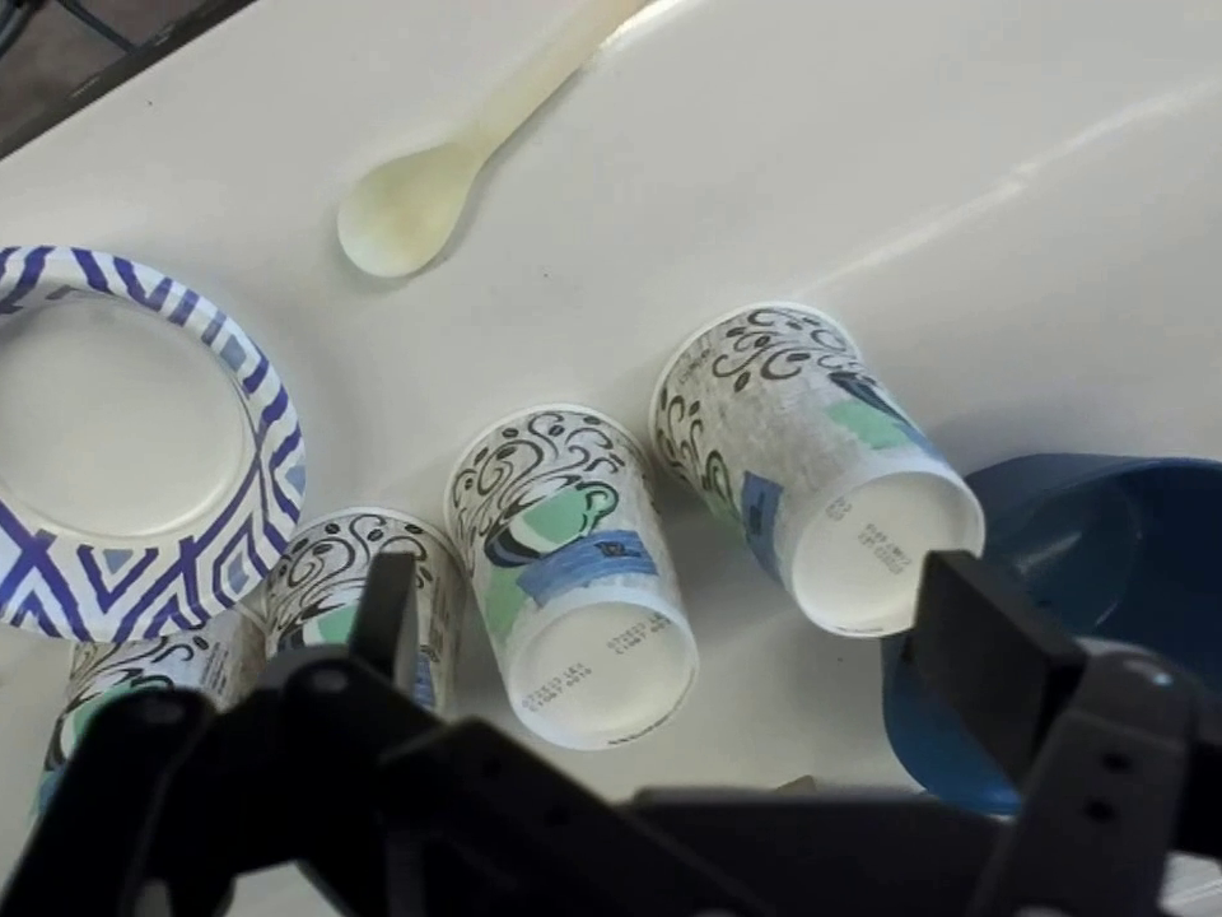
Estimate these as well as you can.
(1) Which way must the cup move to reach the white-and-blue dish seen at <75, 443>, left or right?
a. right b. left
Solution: b
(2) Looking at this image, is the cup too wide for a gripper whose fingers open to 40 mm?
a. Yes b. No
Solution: a
